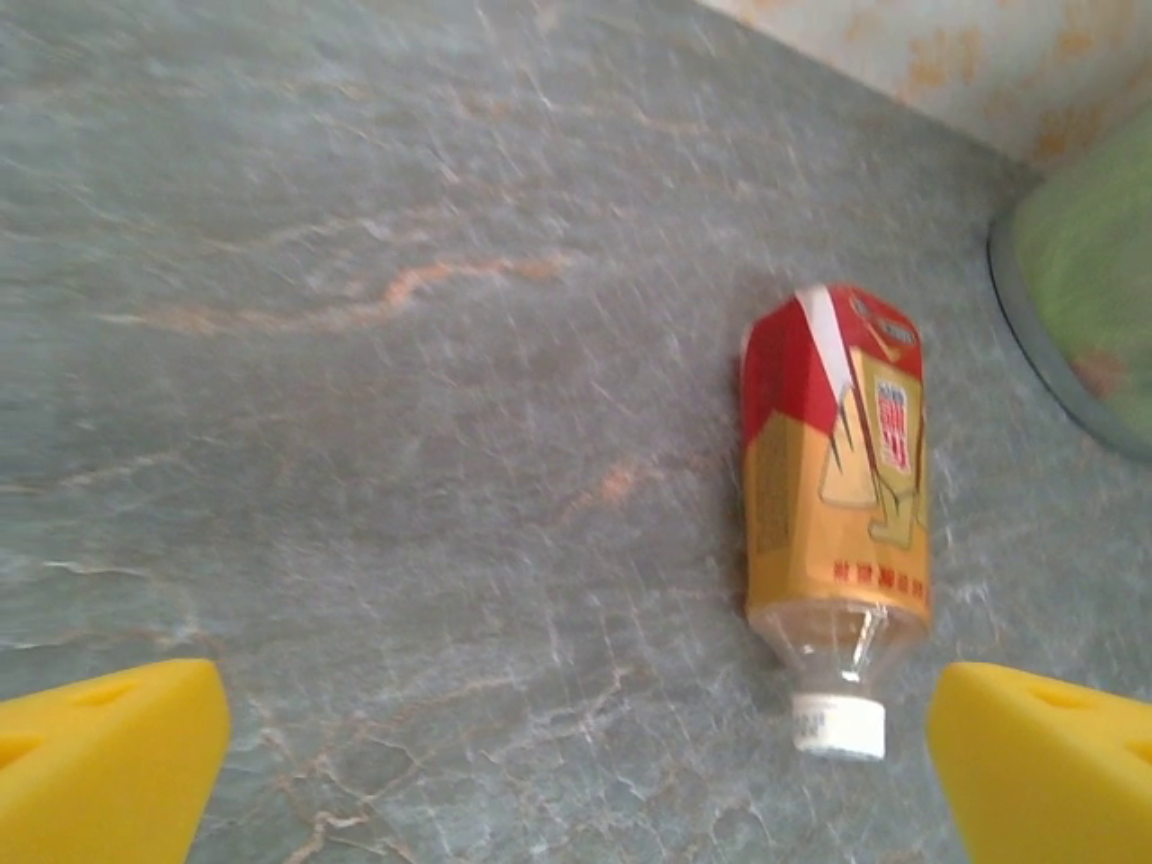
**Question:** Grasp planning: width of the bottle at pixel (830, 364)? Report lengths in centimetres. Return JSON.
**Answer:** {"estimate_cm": 6.4}

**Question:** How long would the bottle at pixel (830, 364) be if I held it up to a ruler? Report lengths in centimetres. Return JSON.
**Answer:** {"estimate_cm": 18.0}

